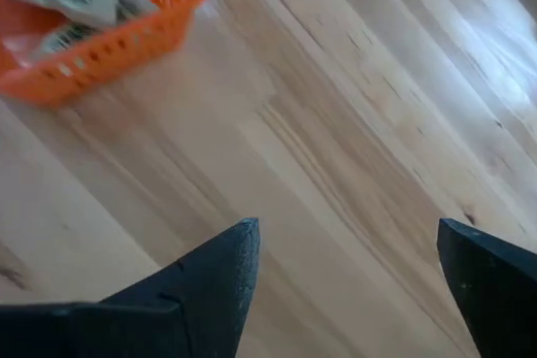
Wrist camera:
Input: Which way must you shift to be aligned with the small orange perforated plastic bin at (44, 84): left or right?
Output: left
Input: Determine, in the wrist camera frame, whether the TCP must shift up or down to point straight at the small orange perforated plastic bin at (44, 84).
Output: up
Input: would 10 centimetres of forward travel leave the gripper short of the small orange perforated plastic bin at (44, 84)
(yes/no)
Output: No.
